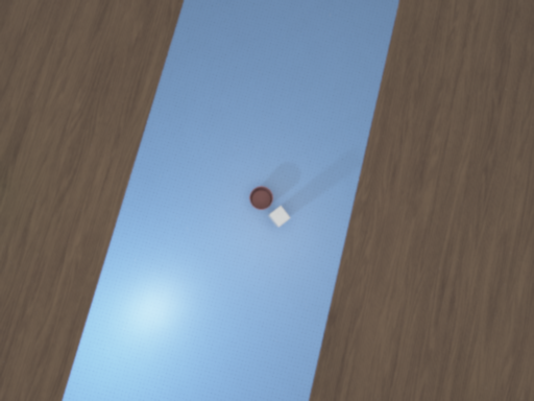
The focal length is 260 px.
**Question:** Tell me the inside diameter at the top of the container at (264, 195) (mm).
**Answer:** 62 millimeters

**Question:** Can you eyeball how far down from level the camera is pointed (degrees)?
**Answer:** 85°

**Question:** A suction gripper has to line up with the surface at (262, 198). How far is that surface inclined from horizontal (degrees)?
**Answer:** 1°

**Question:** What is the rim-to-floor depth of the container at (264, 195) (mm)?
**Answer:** 51 millimeters

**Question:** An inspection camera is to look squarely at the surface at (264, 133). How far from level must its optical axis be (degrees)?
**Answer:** 90°

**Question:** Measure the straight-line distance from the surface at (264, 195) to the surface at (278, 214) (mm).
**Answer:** 136 millimeters

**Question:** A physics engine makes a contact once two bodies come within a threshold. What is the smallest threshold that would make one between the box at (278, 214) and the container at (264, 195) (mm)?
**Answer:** 17 millimeters

